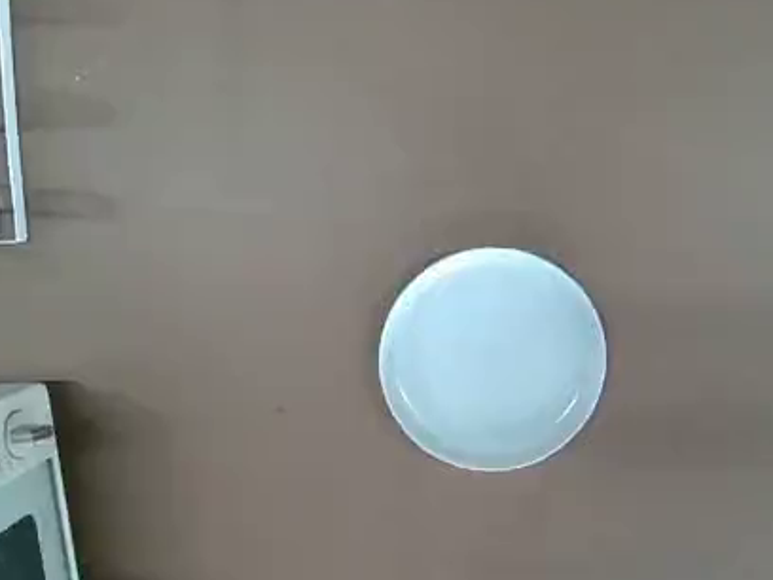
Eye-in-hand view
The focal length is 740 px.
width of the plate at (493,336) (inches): 7.2
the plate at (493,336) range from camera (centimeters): 60.4
